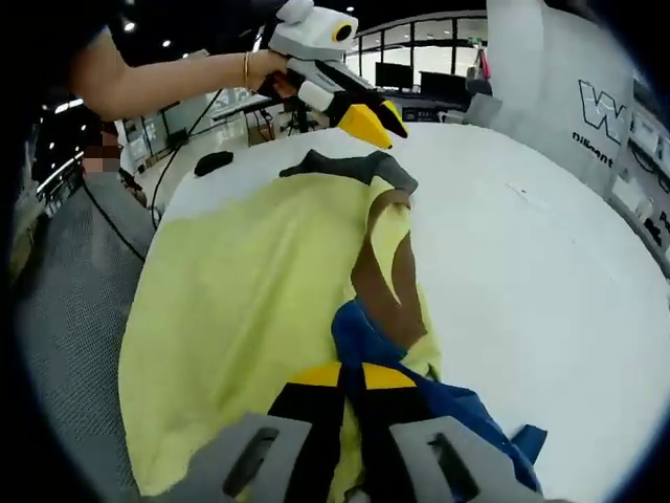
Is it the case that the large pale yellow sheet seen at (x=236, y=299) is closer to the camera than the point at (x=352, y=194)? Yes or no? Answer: Yes.
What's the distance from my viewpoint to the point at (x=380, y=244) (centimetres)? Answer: 16.1 centimetres.
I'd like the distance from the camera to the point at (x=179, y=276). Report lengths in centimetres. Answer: 17.5 centimetres.
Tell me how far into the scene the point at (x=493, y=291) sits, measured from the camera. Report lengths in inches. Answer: 6.0 inches.
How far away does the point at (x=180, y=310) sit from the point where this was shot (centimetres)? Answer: 14.8 centimetres.
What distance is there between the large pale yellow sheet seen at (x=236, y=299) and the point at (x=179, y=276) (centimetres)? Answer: 8.6 centimetres.
